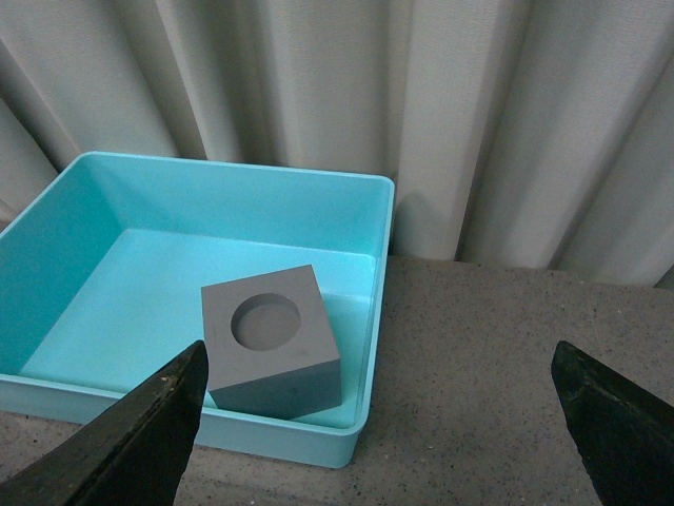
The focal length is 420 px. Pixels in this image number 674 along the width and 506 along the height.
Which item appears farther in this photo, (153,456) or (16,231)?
(16,231)

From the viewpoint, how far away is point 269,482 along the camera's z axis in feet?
1.01

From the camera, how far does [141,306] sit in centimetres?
41.8

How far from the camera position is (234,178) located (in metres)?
0.42

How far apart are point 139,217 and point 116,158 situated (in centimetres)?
7.8

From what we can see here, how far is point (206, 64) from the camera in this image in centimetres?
34.3

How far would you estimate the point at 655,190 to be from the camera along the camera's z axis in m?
0.39

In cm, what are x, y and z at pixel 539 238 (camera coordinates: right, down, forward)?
(20.5, -2.0, 42.4)

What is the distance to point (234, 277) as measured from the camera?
441 millimetres

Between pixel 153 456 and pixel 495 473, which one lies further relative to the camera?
pixel 495 473

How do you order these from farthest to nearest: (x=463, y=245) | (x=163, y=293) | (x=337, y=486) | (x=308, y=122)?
1. (x=463, y=245)
2. (x=163, y=293)
3. (x=308, y=122)
4. (x=337, y=486)

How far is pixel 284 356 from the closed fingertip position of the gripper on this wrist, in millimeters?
195

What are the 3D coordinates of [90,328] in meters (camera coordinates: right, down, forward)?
(-0.238, 0.067, 0.399)

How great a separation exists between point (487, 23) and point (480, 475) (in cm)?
32.0

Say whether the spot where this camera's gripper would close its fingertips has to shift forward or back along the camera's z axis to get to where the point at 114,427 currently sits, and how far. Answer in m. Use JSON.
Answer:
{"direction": "back", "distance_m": 0.031}

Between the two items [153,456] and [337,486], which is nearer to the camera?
[153,456]

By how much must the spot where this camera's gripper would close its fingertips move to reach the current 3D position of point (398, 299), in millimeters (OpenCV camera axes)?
(53, 19, 322)

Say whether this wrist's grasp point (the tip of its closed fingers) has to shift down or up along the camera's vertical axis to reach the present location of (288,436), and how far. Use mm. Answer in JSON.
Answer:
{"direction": "down", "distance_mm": 88}

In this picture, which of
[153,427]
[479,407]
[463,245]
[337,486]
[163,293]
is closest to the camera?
[153,427]

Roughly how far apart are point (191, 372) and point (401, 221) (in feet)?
1.24

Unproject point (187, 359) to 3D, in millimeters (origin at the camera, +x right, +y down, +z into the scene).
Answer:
(-31, 21, 88)

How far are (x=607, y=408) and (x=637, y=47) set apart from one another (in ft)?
0.99

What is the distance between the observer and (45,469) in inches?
2.39

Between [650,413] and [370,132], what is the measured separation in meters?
0.36

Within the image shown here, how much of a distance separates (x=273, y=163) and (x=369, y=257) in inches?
5.67

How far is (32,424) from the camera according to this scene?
0.34m

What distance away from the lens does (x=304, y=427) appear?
0.771 ft
